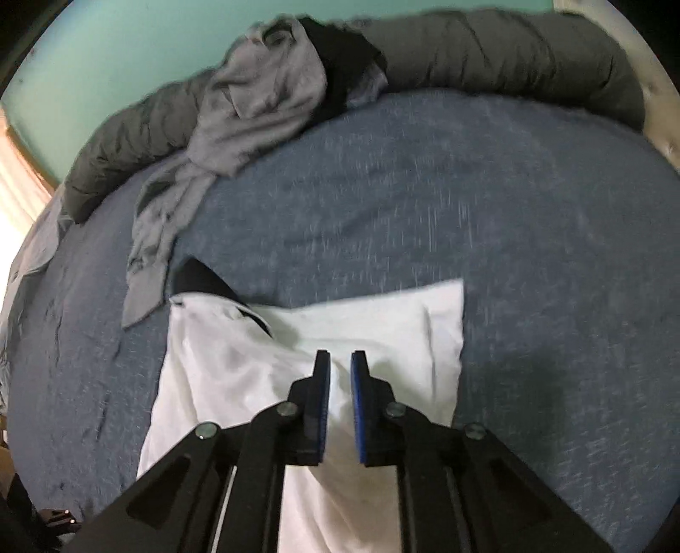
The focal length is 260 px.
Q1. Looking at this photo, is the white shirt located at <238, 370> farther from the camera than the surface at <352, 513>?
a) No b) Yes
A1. b

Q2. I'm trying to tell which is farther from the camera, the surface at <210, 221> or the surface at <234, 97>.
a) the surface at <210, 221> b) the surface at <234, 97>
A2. b

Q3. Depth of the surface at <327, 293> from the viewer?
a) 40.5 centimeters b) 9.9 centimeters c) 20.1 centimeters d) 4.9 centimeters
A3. c

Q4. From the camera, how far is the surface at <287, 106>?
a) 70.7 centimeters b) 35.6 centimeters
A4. b

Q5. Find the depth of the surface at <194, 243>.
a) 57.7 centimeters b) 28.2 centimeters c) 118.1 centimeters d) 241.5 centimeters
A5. b

